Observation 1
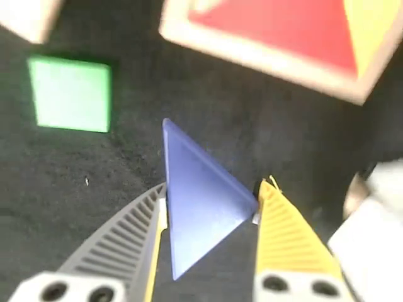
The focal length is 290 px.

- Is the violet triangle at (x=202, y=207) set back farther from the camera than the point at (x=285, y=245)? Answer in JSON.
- {"estimate": true}
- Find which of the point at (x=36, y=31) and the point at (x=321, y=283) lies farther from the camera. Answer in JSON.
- {"estimate": "point at (x=36, y=31)"}
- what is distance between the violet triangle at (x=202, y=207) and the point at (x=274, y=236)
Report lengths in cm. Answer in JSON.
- {"estimate_cm": 3}
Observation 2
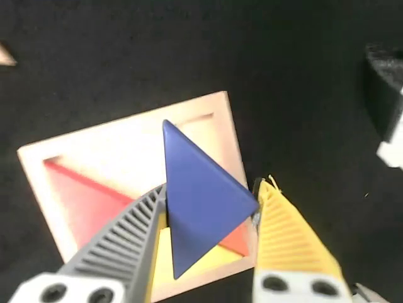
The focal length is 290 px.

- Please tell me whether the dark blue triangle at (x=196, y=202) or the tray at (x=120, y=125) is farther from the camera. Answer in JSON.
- {"estimate": "tray"}
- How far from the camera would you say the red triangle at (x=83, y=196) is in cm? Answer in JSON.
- {"estimate_cm": 17}
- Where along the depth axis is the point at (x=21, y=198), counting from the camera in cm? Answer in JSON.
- {"estimate_cm": 17}
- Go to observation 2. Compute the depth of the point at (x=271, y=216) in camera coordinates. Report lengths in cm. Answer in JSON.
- {"estimate_cm": 10}
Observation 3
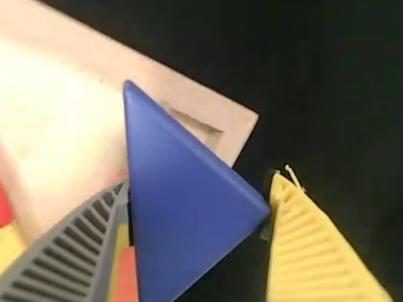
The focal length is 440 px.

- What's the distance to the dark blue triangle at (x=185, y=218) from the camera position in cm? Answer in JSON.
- {"estimate_cm": 12}
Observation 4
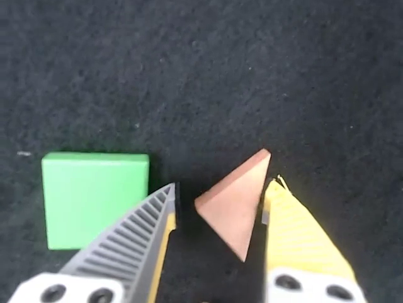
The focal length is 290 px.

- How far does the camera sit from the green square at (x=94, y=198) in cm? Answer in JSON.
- {"estimate_cm": 11}
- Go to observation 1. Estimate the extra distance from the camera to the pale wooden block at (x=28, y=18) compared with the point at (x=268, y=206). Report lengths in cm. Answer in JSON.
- {"estimate_cm": 2}
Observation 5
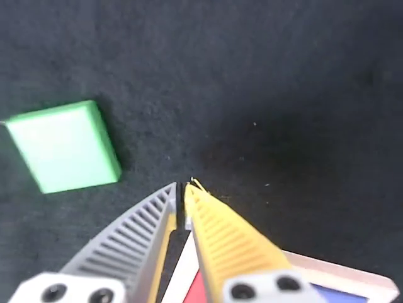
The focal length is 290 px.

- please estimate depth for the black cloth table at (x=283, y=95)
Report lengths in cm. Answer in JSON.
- {"estimate_cm": 11}
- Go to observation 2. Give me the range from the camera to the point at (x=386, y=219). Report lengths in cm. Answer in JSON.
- {"estimate_cm": 21}
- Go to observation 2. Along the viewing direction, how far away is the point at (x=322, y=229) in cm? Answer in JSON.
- {"estimate_cm": 21}
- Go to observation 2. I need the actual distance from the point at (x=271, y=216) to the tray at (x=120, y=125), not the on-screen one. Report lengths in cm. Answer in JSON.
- {"estimate_cm": 10}
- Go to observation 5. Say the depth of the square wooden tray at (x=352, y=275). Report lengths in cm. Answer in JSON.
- {"estimate_cm": 15}
